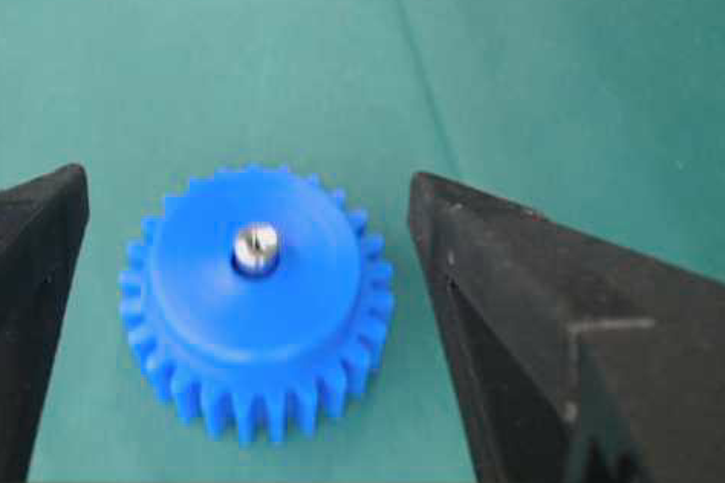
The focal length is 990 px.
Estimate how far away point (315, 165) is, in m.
0.339
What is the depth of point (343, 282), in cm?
27.0
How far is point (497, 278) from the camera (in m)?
0.124
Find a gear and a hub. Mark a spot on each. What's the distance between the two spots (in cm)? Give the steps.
Gear: at (256, 317), depth ~ 26.4 cm
Hub: at (256, 245), depth ~ 26.9 cm
Difference in the image plane ~ 1.9 cm
Depth difference = 26.9 - 26.4 = 0.5 cm
Straight-line distance = sqrt(difference in the image plane**2 + depth difference**2) = sqrt(1.9**2 + 0.5**2) = 2.0 cm
